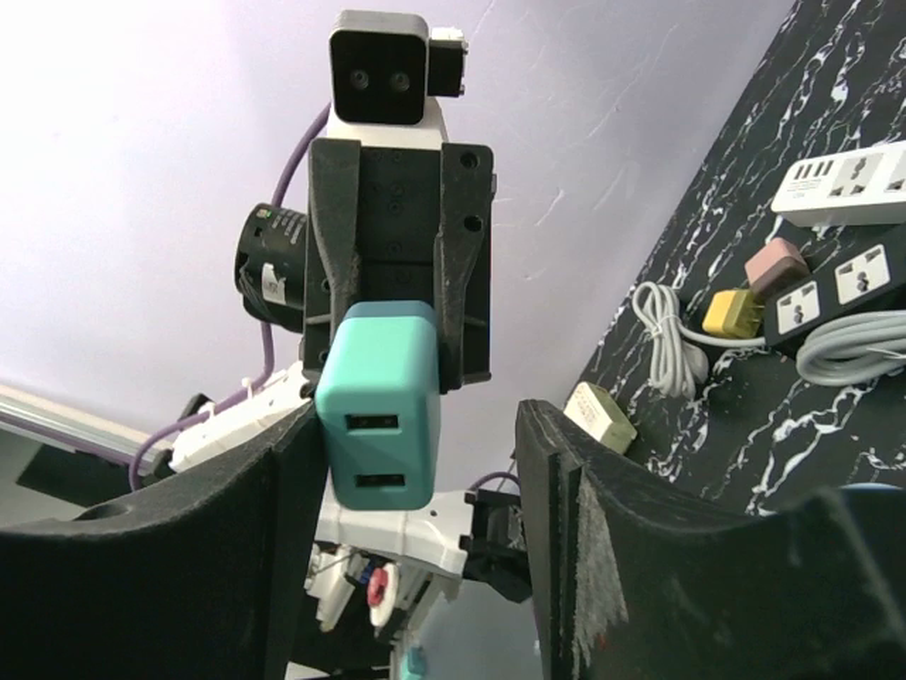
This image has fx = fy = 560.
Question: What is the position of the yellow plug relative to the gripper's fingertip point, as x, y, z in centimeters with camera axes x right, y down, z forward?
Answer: (25.4, -4.3, 33.8)

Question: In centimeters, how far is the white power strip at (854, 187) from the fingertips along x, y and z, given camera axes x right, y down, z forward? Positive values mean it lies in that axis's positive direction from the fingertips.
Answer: (30.8, -13.5, 26.3)

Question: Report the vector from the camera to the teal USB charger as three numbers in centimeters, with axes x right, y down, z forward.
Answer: (-1.7, 0.9, 12.8)

